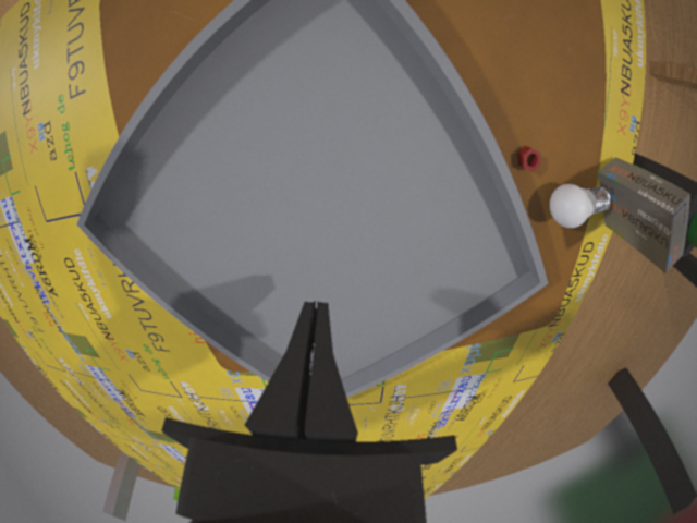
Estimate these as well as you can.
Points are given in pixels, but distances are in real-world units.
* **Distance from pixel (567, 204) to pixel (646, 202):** 58 mm
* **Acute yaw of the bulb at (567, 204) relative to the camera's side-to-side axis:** 13°
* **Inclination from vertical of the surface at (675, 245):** 89°
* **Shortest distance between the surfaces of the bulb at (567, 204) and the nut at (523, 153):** 22 mm
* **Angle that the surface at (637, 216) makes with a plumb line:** 0°
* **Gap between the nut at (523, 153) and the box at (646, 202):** 63 mm
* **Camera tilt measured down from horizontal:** 58°
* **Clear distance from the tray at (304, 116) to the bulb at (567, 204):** 21 mm
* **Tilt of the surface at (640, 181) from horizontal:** 90°
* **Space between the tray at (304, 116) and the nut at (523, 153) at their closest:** 15 mm
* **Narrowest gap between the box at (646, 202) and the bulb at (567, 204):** 8 mm
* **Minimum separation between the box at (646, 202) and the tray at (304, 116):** 77 mm
